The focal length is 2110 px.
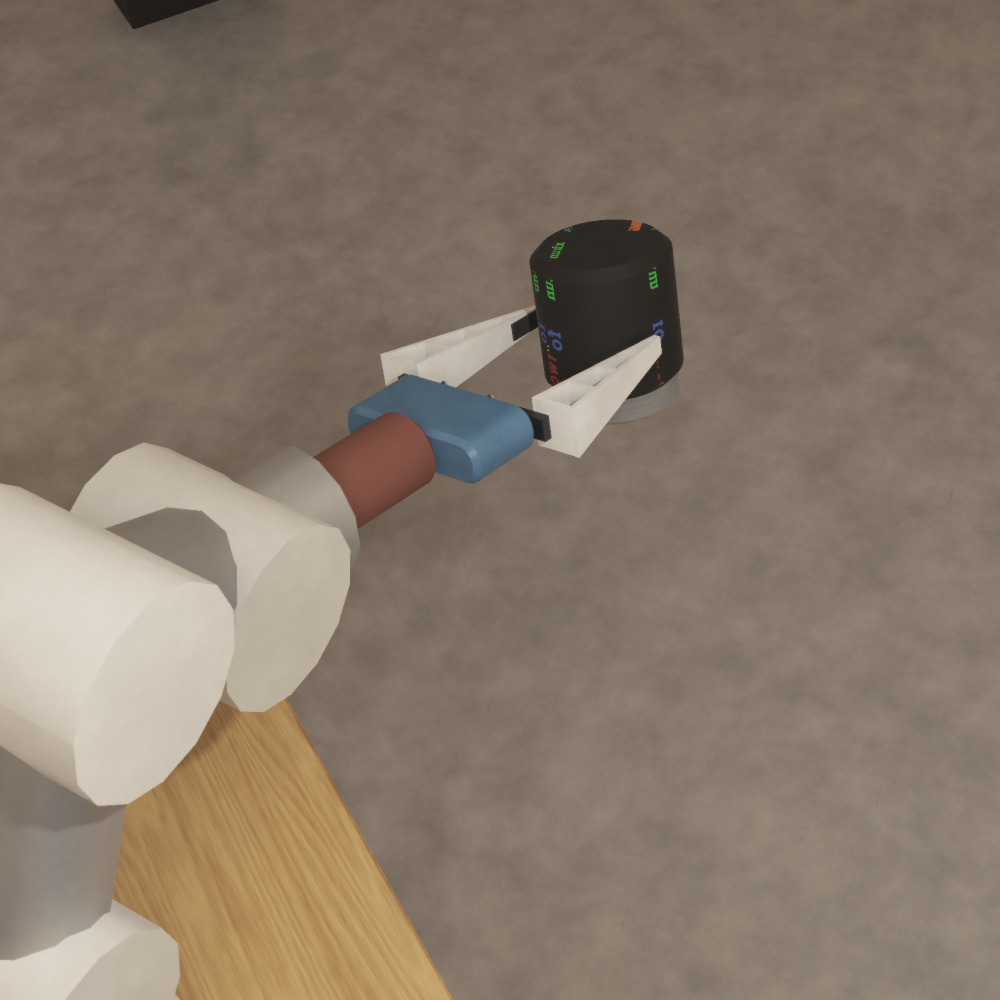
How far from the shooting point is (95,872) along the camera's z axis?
2.875 ft

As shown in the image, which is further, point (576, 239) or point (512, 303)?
point (512, 303)

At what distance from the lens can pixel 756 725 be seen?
2149 mm

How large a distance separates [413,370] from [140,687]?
38.4 cm

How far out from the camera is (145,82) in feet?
9.604

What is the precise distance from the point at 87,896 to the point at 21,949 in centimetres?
3.4

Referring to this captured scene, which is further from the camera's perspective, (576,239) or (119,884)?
(576,239)

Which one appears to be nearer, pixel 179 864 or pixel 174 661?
pixel 174 661

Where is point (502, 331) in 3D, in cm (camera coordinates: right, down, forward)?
(0.1, -9.7, 120.6)

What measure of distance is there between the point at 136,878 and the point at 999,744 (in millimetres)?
1226

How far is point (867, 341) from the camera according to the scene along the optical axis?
2.504 meters

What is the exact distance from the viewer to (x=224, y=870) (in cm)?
110.4

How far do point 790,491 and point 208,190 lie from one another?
2.982 feet

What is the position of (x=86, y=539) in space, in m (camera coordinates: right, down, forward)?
(-0.164, 0.016, 0.835)

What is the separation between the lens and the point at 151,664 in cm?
82.1

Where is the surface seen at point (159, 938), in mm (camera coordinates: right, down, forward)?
(-148, 190, 914)

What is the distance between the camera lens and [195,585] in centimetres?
82.6

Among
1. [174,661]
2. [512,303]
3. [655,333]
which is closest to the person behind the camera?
[174,661]

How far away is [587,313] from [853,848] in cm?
103.1

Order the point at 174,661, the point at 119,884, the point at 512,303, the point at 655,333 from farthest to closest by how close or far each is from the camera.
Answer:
the point at 512,303 > the point at 655,333 > the point at 119,884 > the point at 174,661

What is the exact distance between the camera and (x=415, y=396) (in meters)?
1.127

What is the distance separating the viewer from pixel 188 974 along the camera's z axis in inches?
41.92

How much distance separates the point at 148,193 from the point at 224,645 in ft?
6.530
